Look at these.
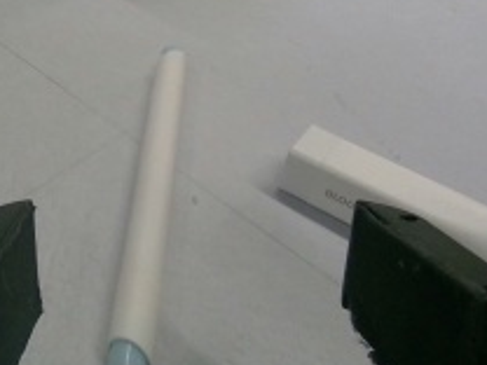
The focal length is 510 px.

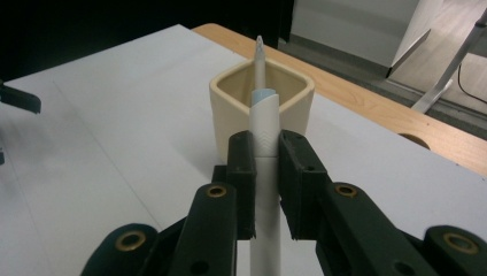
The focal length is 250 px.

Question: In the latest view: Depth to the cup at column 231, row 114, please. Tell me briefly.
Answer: Maybe 22.1 centimeters.

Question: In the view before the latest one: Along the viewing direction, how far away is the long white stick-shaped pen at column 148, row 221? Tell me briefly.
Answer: Depth: 16.3 centimeters.

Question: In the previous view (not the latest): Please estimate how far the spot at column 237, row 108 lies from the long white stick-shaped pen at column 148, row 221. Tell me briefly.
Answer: Roughly 7.6 centimeters in a straight line.

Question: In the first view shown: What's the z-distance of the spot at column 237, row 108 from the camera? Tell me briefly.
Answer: About 21.9 centimeters from the camera.

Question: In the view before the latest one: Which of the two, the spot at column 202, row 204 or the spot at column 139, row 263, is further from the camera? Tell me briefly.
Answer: My answer is the spot at column 202, row 204.

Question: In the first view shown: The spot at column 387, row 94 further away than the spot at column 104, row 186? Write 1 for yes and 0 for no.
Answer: 1

